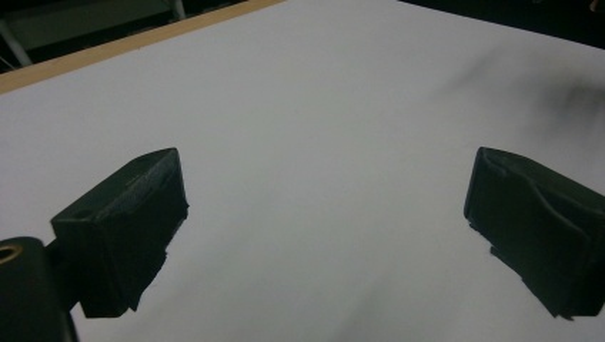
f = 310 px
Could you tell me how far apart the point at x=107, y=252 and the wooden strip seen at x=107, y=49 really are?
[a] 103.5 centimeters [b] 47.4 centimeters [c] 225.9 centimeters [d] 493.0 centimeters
[b] 47.4 centimeters
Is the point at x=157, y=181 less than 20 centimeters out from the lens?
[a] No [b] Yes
[b] Yes
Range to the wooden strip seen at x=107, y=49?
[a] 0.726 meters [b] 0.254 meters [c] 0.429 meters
[c] 0.429 meters
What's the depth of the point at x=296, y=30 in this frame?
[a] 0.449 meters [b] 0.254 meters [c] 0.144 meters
[a] 0.449 meters
